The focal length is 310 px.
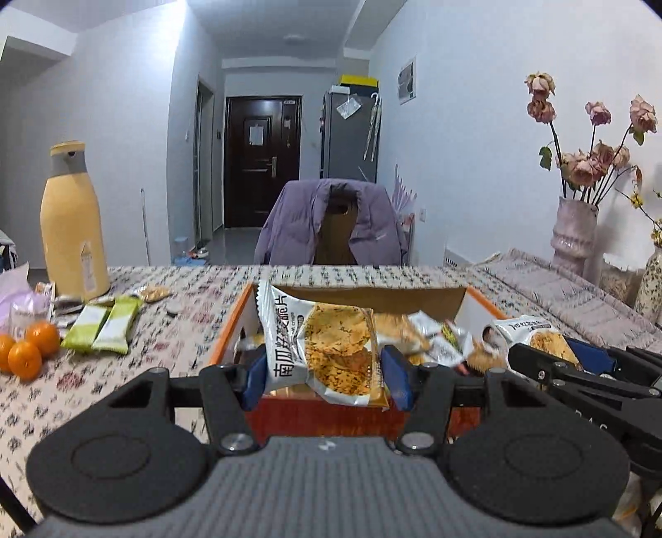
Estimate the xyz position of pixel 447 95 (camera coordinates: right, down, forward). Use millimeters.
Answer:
(690, -1045, 1481)

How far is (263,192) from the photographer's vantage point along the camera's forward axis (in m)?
4.591

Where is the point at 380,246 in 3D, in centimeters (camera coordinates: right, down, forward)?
(21.2, -12.3, 125.3)

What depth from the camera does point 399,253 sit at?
4.259 ft

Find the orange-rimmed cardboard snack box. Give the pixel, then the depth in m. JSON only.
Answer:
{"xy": [470, 304], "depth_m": 0.426}

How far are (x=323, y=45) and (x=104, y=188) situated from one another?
3.185m

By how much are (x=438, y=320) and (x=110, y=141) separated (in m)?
3.025

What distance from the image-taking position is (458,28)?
3.919ft

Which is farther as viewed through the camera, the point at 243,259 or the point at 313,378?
the point at 243,259

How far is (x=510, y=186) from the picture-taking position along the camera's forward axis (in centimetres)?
106.4

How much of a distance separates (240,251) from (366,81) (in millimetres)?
2387

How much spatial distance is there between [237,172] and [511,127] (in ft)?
13.667

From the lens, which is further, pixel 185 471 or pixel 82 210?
pixel 82 210

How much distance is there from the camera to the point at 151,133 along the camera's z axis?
218.8 centimetres

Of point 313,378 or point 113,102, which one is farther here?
point 113,102

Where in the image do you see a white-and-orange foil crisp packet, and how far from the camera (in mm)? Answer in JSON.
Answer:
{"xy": [327, 352], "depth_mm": 146}

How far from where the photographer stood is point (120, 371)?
12.13 inches

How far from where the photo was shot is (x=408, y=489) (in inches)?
1.74

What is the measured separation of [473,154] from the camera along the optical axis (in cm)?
131.2
